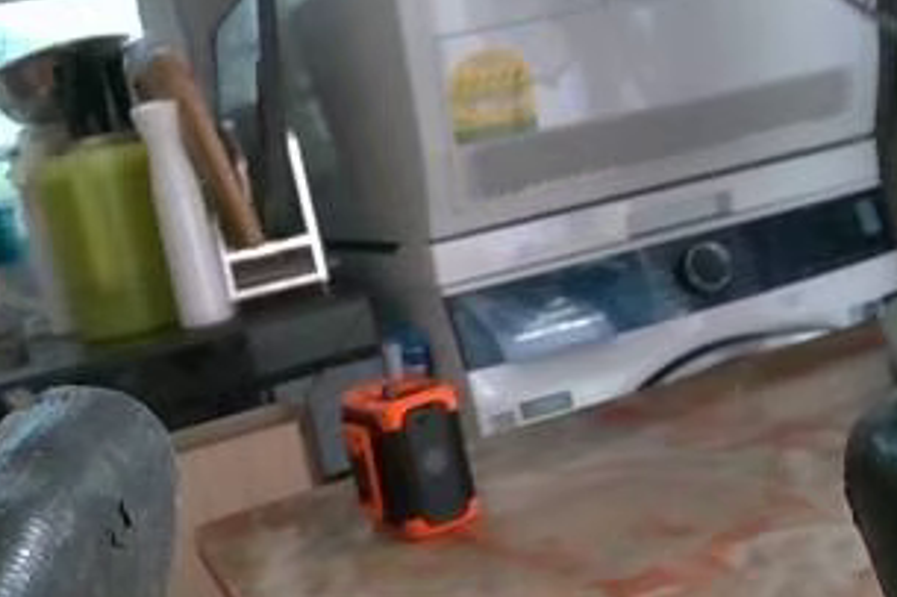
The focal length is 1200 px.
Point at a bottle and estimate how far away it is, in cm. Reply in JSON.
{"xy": [189, 242], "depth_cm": 114.0}
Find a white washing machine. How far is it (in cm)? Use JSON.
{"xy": [551, 7], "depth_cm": 108.2}
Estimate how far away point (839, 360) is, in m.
0.98
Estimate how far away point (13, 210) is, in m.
1.41
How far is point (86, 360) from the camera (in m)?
1.17
